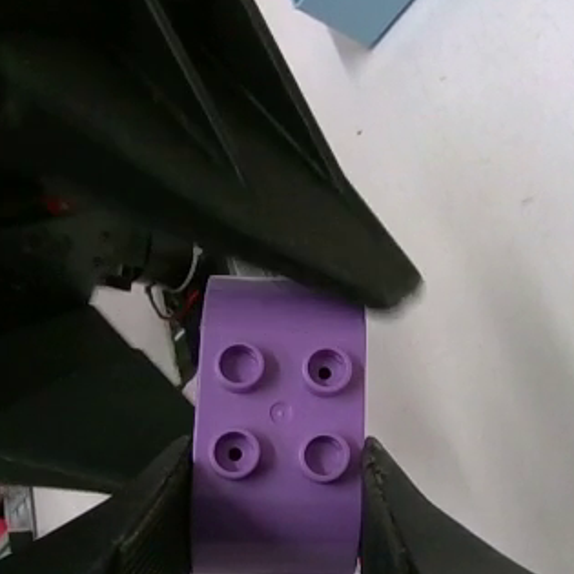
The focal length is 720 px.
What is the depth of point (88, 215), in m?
0.185
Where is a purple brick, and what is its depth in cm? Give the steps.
Pixel: (283, 348)
Opposite edges: (196, 426), (363, 433)
Size in pixels = sqrt((363 - 196)^2 + (433 - 426)^2) = 167 px
Physical size ≈ 3.1 cm
Depth = focal length * physical size / size in pixels = 720 * 3.1 / 167 = 13.4 cm
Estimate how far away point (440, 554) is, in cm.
8.6
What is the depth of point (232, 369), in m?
0.134
